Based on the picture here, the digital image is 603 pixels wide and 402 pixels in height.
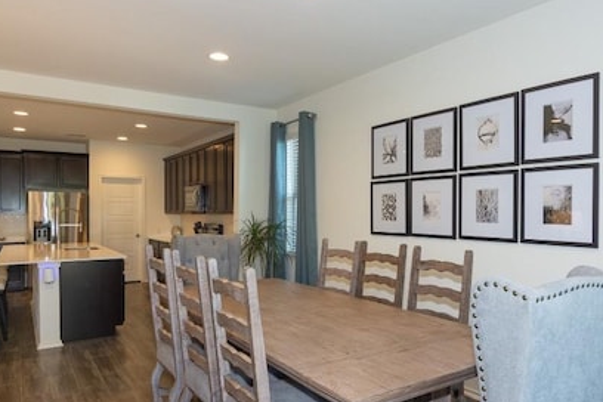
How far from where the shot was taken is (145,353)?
13.8ft

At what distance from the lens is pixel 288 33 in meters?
3.16

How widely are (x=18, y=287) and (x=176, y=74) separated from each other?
18.3ft

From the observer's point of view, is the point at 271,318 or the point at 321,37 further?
the point at 321,37

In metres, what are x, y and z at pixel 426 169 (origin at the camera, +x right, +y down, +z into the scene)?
(0.93, -0.23, 3.38)

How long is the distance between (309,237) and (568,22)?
9.31 feet

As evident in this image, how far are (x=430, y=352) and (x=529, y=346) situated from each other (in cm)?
69

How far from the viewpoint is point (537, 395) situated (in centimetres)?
111

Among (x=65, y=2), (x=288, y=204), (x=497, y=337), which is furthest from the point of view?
(x=288, y=204)

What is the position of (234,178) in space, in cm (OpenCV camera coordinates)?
(-77, -26, 557)

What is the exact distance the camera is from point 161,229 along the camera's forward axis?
28.3 ft

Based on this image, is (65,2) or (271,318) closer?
(271,318)

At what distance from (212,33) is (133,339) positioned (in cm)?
305

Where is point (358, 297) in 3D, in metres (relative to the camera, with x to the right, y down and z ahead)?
(0.36, 0.60, 2.89)

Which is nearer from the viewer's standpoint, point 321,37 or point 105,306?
point 321,37

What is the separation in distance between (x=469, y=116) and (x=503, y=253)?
0.93 meters

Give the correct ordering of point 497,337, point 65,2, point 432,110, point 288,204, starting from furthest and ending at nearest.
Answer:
point 288,204 > point 432,110 > point 65,2 > point 497,337

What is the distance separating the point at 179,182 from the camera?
308 inches

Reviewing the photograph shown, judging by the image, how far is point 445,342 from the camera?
1.85 meters

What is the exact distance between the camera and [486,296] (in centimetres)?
113

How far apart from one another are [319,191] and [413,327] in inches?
105

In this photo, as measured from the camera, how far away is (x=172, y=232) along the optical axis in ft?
27.8

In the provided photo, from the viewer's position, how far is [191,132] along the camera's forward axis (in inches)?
278
